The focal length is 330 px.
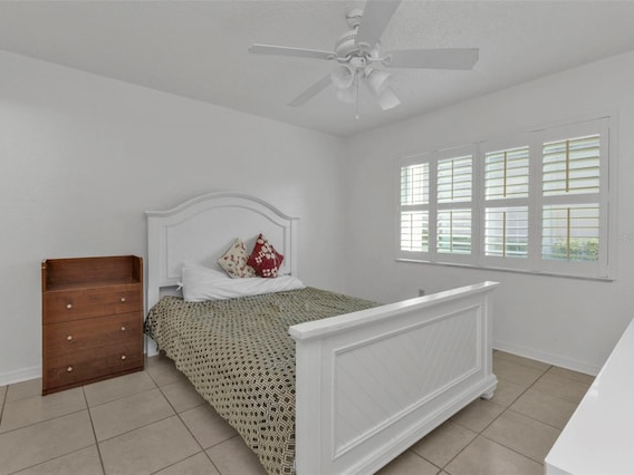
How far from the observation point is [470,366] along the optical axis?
2.18m

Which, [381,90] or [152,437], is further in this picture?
[381,90]

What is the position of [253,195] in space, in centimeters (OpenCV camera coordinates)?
(-72, -48, 372)

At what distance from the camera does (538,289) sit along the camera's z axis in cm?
301

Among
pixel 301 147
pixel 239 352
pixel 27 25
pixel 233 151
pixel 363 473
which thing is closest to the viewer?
pixel 363 473

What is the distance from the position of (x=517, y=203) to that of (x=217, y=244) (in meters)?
2.88

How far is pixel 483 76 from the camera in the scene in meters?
2.85

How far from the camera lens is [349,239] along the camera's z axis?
468cm

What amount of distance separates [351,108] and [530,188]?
6.16 ft

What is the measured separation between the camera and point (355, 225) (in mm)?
4598

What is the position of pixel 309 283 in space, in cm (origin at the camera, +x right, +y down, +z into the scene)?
(-10, 61, 434)

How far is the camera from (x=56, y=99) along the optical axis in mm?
2543

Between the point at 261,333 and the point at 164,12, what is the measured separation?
2038mm

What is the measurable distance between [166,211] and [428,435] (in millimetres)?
2675

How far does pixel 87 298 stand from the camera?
7.68 ft

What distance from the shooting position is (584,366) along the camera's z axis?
109 inches

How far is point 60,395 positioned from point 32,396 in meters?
0.18

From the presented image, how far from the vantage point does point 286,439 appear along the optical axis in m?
1.33

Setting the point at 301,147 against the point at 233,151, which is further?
the point at 301,147

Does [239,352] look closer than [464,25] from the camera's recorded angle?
Yes

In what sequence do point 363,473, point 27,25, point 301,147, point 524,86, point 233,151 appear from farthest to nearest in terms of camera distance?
1. point 301,147
2. point 233,151
3. point 524,86
4. point 27,25
5. point 363,473

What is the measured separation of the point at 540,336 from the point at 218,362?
9.11 ft

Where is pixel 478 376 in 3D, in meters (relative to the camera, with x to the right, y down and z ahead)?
(1.06, 0.92, 2.23)
